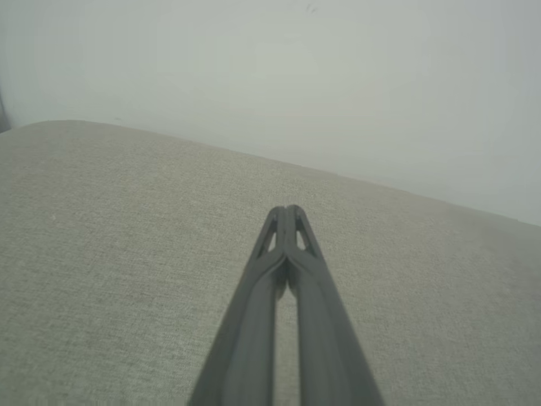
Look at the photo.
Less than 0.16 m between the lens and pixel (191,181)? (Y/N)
N.
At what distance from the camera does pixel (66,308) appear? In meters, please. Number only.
0.21
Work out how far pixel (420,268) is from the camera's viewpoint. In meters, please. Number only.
0.30
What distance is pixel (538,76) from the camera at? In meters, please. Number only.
0.51
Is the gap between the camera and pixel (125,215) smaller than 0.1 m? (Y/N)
N.
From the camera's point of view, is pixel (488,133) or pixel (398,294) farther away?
pixel (488,133)
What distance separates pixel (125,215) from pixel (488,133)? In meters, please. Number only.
0.75
